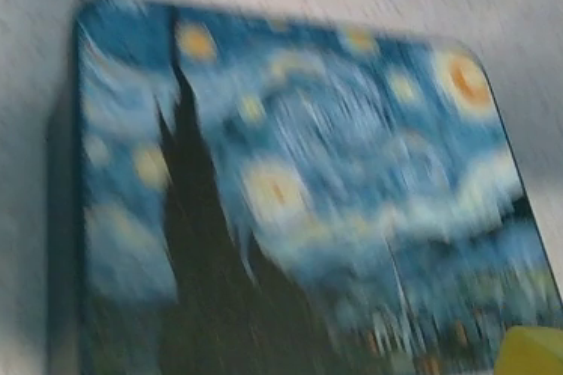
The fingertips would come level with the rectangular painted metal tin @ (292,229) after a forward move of 79 mm.
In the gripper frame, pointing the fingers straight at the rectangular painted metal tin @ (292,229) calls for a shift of 20 mm right and 32 mm down.
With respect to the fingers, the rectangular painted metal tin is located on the right.
